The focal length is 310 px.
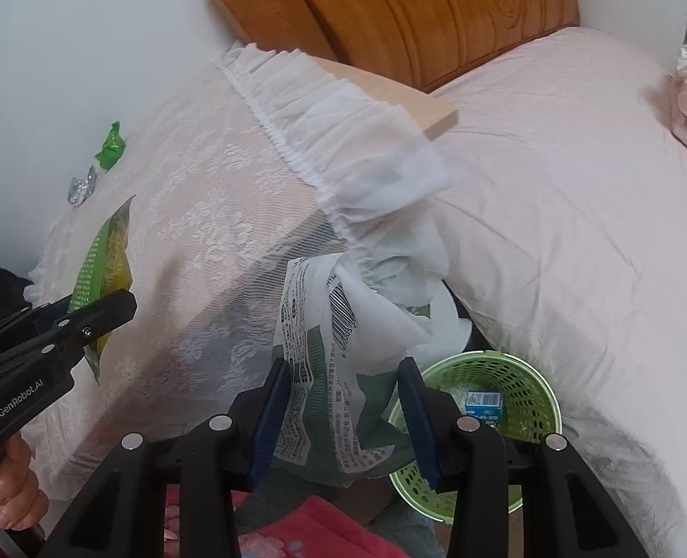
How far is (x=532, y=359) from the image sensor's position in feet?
1.41

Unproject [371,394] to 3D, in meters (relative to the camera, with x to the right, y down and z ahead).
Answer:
(0.011, 0.045, 0.112)

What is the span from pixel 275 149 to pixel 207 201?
8.0cm

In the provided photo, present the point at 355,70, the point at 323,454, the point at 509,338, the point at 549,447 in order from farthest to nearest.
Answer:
the point at 509,338, the point at 355,70, the point at 323,454, the point at 549,447

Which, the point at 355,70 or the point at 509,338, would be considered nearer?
the point at 355,70

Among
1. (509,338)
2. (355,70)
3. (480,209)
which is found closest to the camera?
(355,70)

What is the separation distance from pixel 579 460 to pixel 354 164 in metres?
0.22

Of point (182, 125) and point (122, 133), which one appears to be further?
point (122, 133)

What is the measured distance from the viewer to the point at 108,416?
0.714 feet

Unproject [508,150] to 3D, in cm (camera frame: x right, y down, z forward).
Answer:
(34.8, -27.4, 53.6)

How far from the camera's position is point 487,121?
58.0cm

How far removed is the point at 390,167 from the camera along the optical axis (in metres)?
0.21

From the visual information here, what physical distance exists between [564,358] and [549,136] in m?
0.49

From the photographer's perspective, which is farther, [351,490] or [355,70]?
[351,490]

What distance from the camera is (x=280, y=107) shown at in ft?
0.91

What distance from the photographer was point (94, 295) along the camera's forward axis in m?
0.12

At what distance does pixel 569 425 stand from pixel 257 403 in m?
0.56

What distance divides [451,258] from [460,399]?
0.924 ft

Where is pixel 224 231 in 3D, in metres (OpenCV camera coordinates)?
(-0.098, -0.040, 0.236)

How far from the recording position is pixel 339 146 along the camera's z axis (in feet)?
0.73

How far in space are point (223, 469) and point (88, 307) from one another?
11.2 centimetres

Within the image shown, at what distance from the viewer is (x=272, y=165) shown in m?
0.25

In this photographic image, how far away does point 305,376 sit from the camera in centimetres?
11.3
